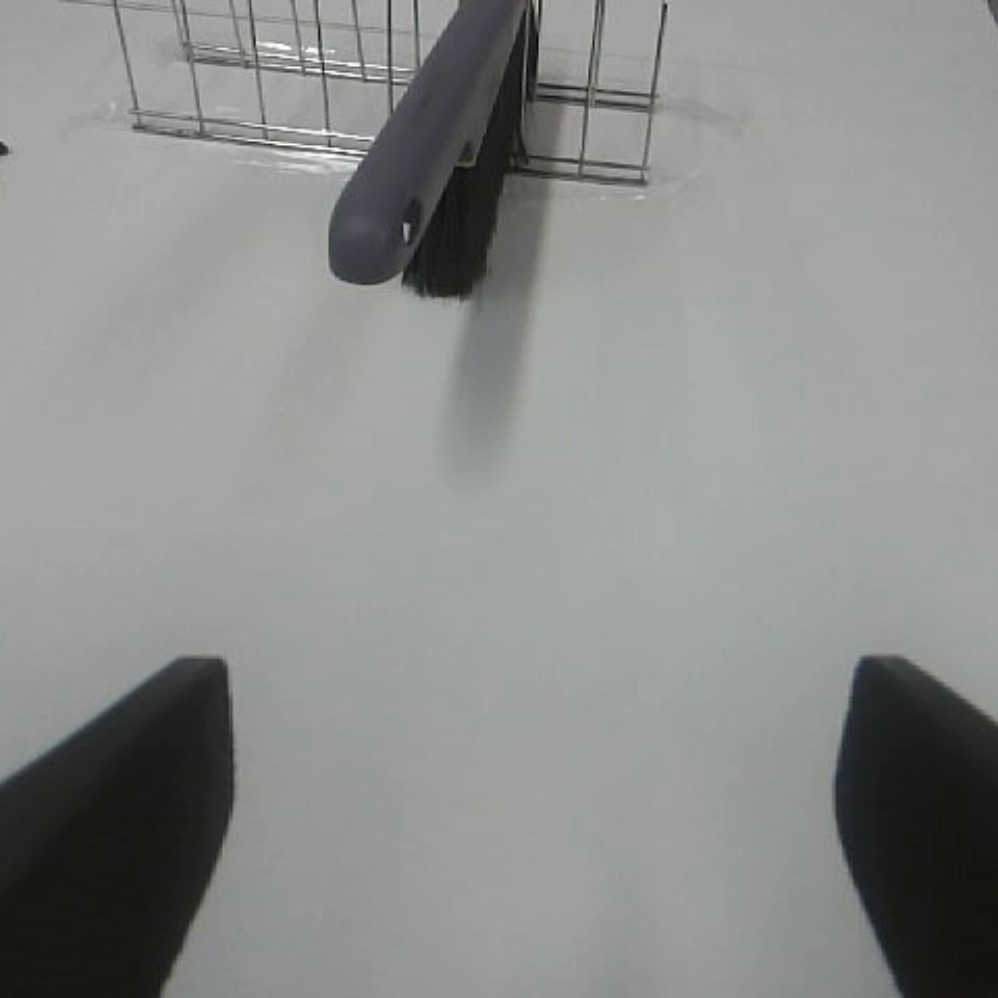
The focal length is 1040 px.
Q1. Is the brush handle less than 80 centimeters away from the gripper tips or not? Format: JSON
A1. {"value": true}

